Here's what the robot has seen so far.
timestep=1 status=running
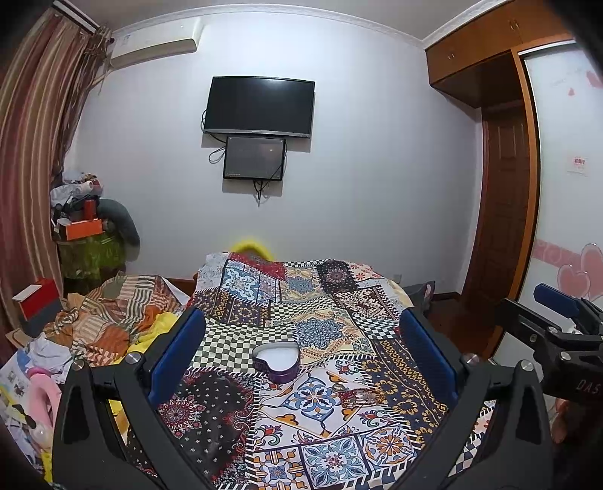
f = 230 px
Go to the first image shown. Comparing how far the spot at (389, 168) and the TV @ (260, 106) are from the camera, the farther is the spot at (389, 168).
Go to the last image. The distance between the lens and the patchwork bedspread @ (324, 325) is 0.6 m.
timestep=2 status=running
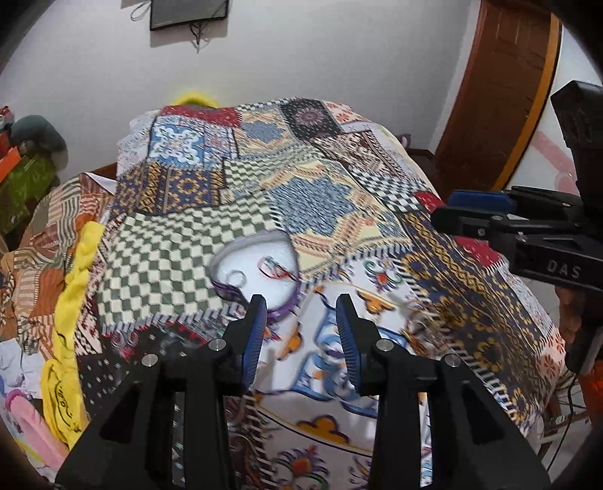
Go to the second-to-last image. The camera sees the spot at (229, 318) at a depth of 0.6 m.
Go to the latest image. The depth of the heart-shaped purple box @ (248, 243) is 0.3 m.
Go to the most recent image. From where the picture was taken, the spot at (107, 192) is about 0.6 m away.
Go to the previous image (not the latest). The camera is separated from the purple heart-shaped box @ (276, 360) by 0.4 m.
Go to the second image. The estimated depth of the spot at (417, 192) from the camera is 0.4 m.
